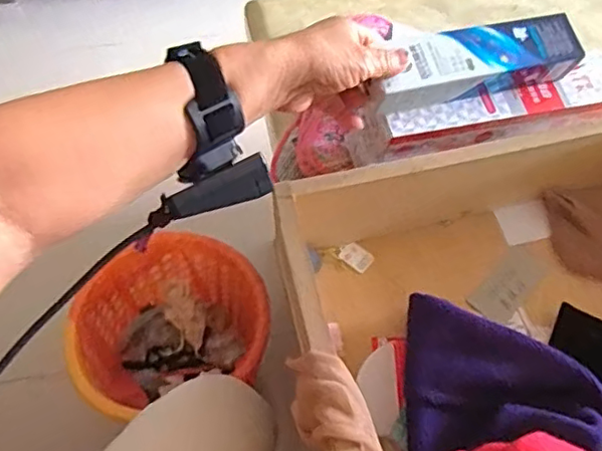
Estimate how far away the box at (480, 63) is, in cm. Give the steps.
Endpoints: (376, 87), (583, 53)
Real size ≈ 17.9 cm
Apparent size = sqrt((583 - 376)^2 + (87 - 53)^2) = 210 px
Focal length ≈ 600 px
Distance = focal length * real size / apparent size = 600 * 17.9 / 210 = 51.1 cm
